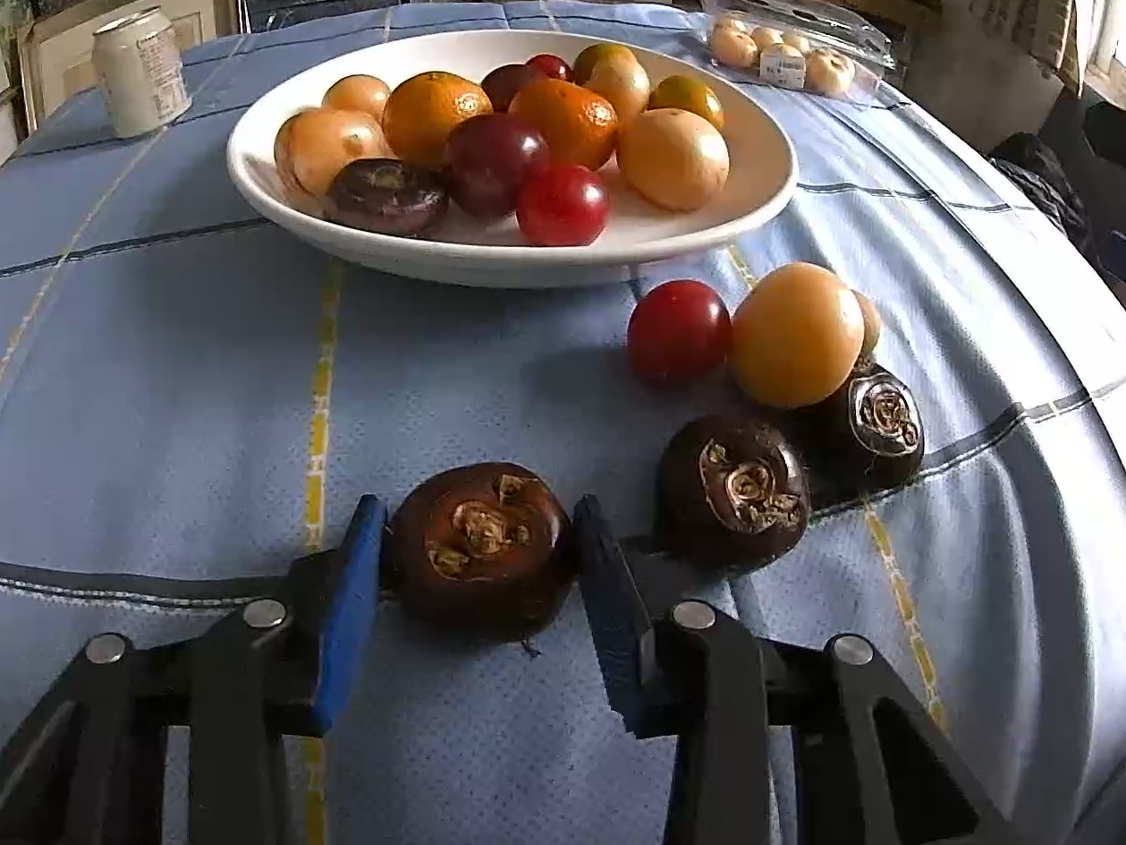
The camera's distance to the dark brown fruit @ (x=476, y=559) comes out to 107 mm.
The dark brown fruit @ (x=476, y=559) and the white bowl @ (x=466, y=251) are 80 mm apart.
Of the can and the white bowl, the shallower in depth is the white bowl.
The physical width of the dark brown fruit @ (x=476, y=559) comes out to 39 mm.
